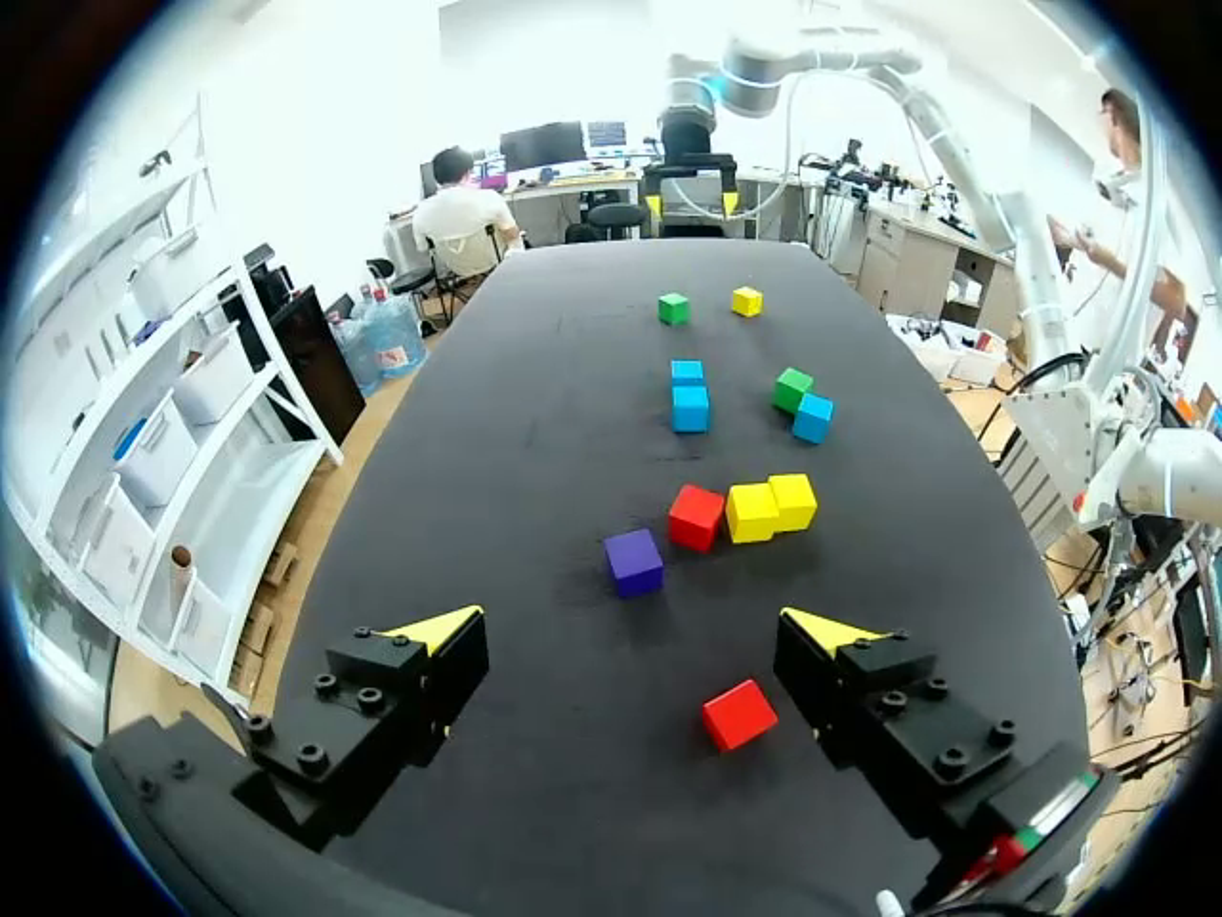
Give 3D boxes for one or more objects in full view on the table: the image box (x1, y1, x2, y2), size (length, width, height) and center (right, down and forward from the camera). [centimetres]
1. purple cube: [603, 529, 663, 598]; [3.2, 3.1, 2.9]; [1.5, 7.1, 25.5] cm
2. red cube: [668, 485, 726, 552]; [3.4, 3.2, 2.9]; [6.0, 4.5, 27.5] cm
3. yellow cube: [726, 483, 779, 544]; [3.2, 3.2, 2.9]; [9.8, 4.1, 27.4] cm
4. yellow cube: [768, 474, 817, 531]; [3.2, 3.1, 2.9]; [13.1, 3.5, 27.6] cm

